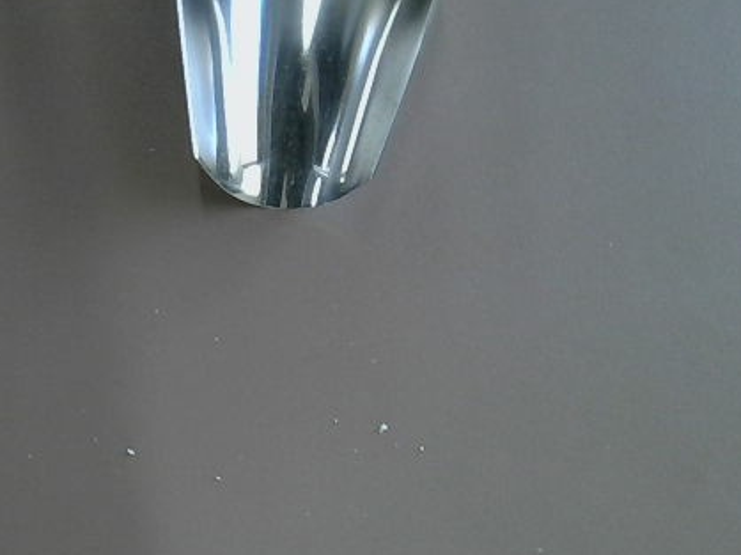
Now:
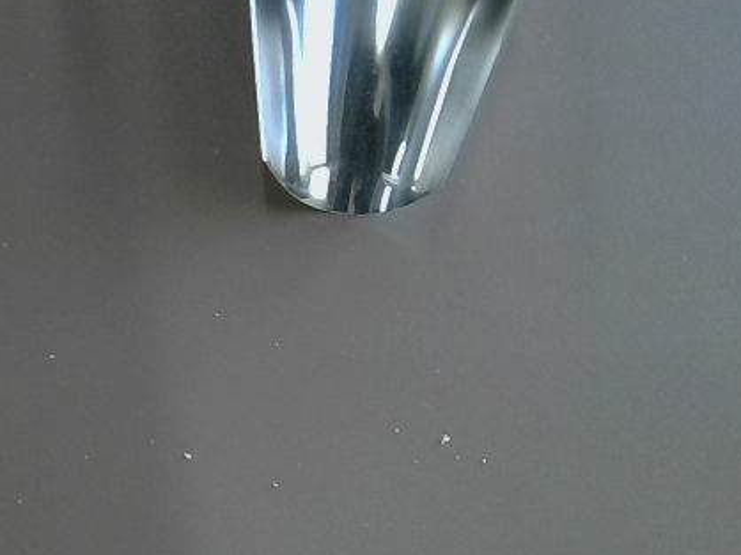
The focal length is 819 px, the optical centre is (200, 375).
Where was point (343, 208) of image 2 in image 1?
[275, 203]
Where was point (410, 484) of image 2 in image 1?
[351, 474]
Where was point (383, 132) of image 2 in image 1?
[313, 127]
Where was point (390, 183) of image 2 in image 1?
[321, 175]
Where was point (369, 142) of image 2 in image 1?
[300, 138]
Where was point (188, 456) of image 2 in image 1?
[132, 453]
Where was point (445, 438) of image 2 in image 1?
[383, 427]
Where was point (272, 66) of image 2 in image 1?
[201, 65]
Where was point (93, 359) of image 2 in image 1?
[35, 358]
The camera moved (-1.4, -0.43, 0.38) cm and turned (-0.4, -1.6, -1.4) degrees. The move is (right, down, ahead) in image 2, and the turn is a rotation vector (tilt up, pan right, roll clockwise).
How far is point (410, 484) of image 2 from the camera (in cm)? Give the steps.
Match in image 1: (351, 474)
Lens distortion: small
Without the rotation = (351, 474) rotated by (0.4, 1.6, 1.4) degrees = (372, 473)
Shift in x = 372 - 410 = -38 px
Pixels from centre = 372 - 200 = 172 px
Depth = (focal length · move right - pixels from centre · move ahead) / shift = (819 · (-1.4) - 172 · 0.38) / (-38) = (-1146.6 - 65.36) / (-38) = -1211.96 / (-38) = 31.9 cm
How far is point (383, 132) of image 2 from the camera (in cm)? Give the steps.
Match in image 1: (313, 127)
Lens distortion: small
Without the rotation = (313, 127) rotated by (0.4, 1.6, 1.4) degrees = (343, 123)
Shift in x = 343 - 383 = -40 px
Pixels from centre = 343 - 200 = 143 px
Depth = (focal length · move right - pixels from centre · move ahead) / shift = (819 · (-1.4) - 143 · 0.38) / (-40) = (-1146.6 - 54.34) / (-40) = -1200.94 / (-40) = 30.0 cm
